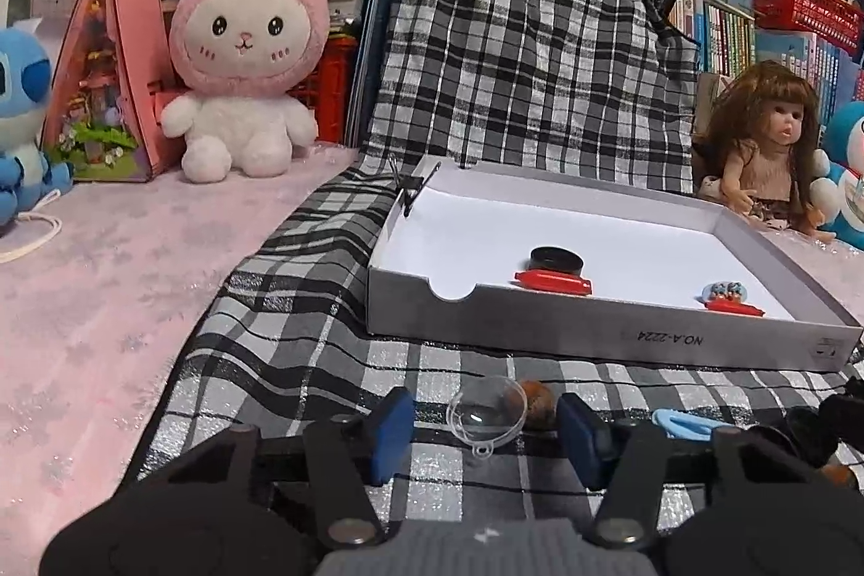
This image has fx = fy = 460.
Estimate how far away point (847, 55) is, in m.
0.540
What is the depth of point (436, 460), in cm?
15.2
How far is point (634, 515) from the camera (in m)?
0.064
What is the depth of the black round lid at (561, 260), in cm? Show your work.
Real size ≈ 3.5 cm
Edges: (530, 255), (583, 264)
Size in the image = √((583 - 530)² + (264 - 255)²) = 54 px
Distance = focal length · real size / size in the image = 460 · 3.5 / 54 = 29.8 cm
